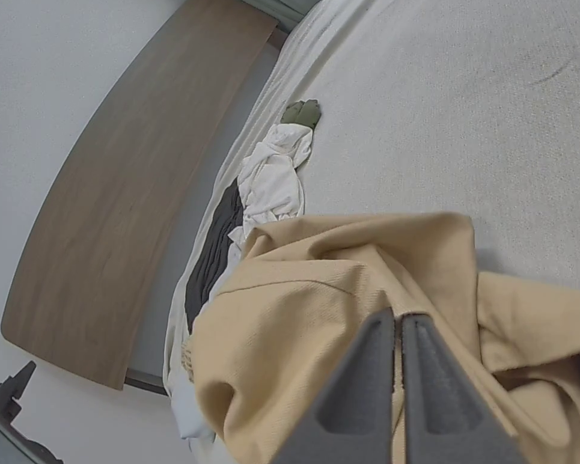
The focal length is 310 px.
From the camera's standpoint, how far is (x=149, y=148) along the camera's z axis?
1.014m

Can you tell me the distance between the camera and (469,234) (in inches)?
4.85

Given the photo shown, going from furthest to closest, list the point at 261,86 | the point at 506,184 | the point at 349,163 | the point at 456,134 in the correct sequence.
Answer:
the point at 261,86
the point at 349,163
the point at 456,134
the point at 506,184

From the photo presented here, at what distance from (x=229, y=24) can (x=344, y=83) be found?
3.377ft

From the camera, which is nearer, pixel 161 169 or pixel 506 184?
pixel 506 184

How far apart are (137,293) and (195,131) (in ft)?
1.800

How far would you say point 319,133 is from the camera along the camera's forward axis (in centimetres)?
44.8

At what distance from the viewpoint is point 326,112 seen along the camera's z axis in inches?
18.01

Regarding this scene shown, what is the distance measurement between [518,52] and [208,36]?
127.4 centimetres

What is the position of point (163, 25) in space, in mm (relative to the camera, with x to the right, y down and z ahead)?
(-550, -747, 1063)

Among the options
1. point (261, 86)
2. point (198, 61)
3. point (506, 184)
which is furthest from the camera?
point (261, 86)

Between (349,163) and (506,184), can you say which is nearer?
(506,184)

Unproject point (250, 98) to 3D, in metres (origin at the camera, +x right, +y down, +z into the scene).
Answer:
(-0.180, -0.526, 1.227)

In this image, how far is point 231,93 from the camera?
1140 mm

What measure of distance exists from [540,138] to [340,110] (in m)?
0.313

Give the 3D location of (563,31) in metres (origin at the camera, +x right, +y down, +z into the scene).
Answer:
(0.166, -0.121, 0.116)

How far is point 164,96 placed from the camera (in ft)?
3.435

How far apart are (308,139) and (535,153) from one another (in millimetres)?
366

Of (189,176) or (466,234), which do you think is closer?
(466,234)

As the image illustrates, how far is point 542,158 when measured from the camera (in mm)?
125

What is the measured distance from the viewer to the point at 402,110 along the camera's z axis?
0.266 meters

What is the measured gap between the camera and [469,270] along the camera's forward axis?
0.118 m

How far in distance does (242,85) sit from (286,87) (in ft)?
1.750
